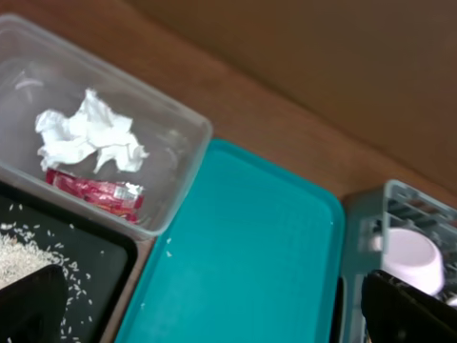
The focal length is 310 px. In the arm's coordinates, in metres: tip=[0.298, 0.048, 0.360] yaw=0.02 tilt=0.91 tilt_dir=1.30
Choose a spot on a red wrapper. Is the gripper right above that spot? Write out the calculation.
Red wrapper: pixel (116, 196)
Where the gripper would land: (120, 296)
Error right in the image: about -0.022 m
Error up in the image: about 0.135 m
Image right, in the arm's axes = (cos(yaw), sin(yaw)) = (cos(0.02), sin(0.02)) = (1.000, 0.020)
Image up, in the arm's axes = (-sin(yaw), cos(yaw)) = (-0.020, 1.000)
Move = error right * image right + error up * image up = -0.022 * (1.000, 0.020) + 0.135 * (-0.020, 1.000) = (-0.025, 0.135) m
New position = tip + move = (0.298, 0.048) + (-0.025, 0.135) = (0.273, 0.183) m
Distance to move = sqrt((-0.025)^2 + 0.135^2) = 0.137 m
Lined up (within 0.02 m)? 0.137 >= 0.02, so no
